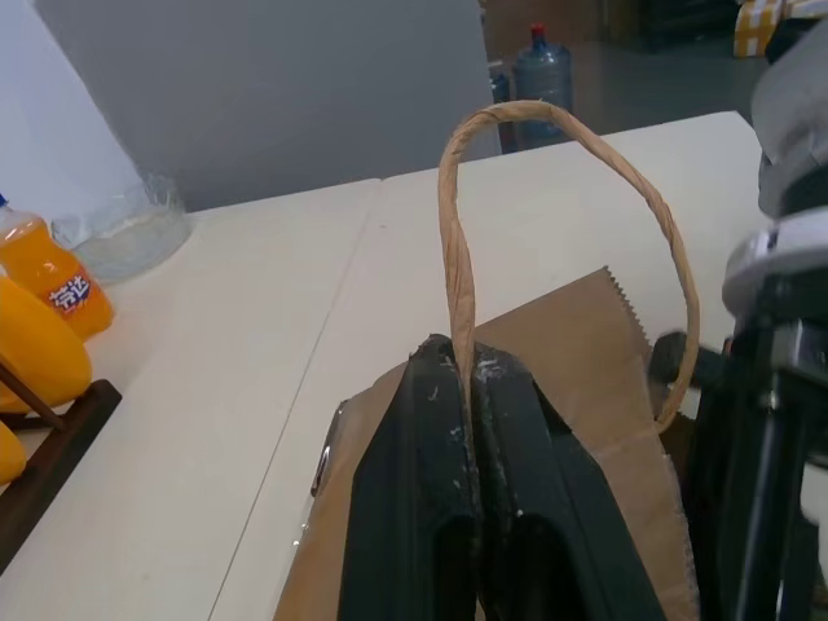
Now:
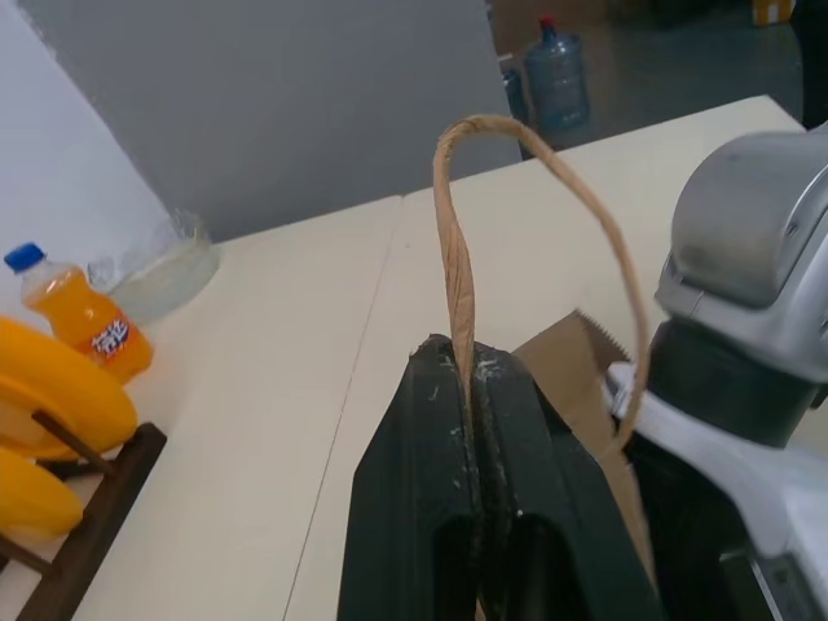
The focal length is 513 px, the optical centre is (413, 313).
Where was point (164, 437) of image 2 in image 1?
[119, 396]
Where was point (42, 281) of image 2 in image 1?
[2, 228]
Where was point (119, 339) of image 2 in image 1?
[79, 296]
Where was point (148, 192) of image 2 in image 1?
[122, 154]
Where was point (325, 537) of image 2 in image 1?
[276, 497]
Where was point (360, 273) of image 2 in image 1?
[332, 249]
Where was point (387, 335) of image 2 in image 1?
[354, 309]
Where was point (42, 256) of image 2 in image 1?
[3, 203]
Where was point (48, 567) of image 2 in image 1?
out of view
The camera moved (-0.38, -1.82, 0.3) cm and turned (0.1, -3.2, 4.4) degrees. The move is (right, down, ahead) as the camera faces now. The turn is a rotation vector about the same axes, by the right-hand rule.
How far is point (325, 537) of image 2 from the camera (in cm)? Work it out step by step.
Same point in image 1: (276, 497)
Lens distortion: small
With the camera's turn undone = (276, 497) rotated by (-0.1, 3.2, -4.4) degrees = (320, 504)
Shift in y = 504 - 537 = -33 px
Pixels from centre = 504 - 313 = 191 px
Depth = (focal length * move down - pixels from centre * move ahead) / shift = (513 * (-1.82) - 191 * 0.3) / (-33) = (-933.66 - 57.3) / (-33) = -990.96 / (-33) = 30.0 cm
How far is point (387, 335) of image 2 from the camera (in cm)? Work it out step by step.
Same point in image 1: (354, 309)
Lens distortion: small
With the camera's turn undone = (354, 309) rotated by (-0.1, 3.2, -4.4) degrees = (383, 313)
Shift in y = 313 - 335 = -22 px
Pixels from centre = 313 - 313 = 0 px
Depth = (focal length * move down - pixels from centre * move ahead) / shift = (513 * (-1.82) - 0 * 0.3) / (-22) = (-933.66 - 0) / (-22) = -933.66 / (-22) = 42.4 cm
